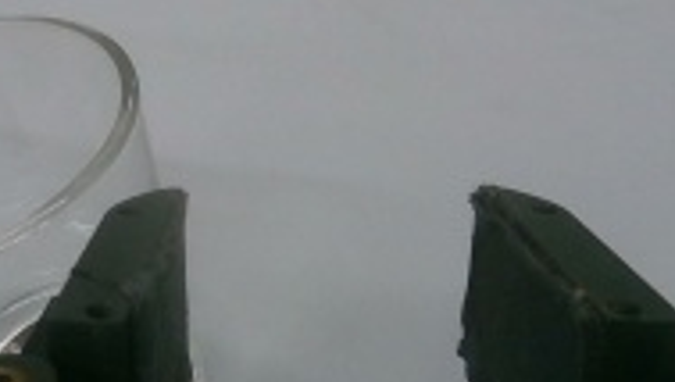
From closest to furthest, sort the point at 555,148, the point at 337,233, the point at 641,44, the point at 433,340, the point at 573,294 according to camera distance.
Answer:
the point at 573,294, the point at 433,340, the point at 337,233, the point at 555,148, the point at 641,44

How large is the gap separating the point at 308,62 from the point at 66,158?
0.453 ft

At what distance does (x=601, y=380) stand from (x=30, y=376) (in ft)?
0.170

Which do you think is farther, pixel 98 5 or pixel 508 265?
pixel 98 5

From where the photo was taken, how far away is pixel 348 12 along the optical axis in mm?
308

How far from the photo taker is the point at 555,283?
0.079 metres

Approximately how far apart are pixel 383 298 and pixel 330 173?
5.1 cm

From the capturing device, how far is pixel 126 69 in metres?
0.133

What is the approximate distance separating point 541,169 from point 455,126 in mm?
31

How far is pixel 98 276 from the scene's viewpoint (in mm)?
79

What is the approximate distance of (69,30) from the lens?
14.4 cm

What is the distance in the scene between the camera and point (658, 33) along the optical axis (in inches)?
10.97

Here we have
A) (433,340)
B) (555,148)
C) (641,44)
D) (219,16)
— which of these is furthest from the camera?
(219,16)

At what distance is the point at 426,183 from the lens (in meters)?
0.231

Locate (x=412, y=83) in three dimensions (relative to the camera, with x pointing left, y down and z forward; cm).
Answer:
(-2.5, -3.6, 26.8)

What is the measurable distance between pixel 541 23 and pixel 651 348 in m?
0.235

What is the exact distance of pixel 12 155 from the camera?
162 mm

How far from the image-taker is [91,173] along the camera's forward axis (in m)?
0.103

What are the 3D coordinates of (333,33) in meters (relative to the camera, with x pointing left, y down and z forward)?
(0.002, -0.060, 0.297)

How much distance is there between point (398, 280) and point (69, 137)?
9.2cm

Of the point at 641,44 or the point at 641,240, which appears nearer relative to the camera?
the point at 641,240

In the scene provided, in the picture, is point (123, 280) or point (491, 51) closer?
point (123, 280)

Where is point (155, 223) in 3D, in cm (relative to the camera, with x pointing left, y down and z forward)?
(2.3, 0.4, 9.5)
